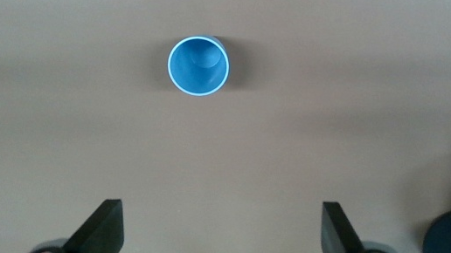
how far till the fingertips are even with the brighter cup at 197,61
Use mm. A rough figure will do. 388 millimeters.
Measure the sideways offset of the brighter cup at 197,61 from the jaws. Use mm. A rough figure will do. 65 millimeters to the left.
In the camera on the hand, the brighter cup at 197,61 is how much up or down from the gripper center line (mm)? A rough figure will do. 56 millimeters up.
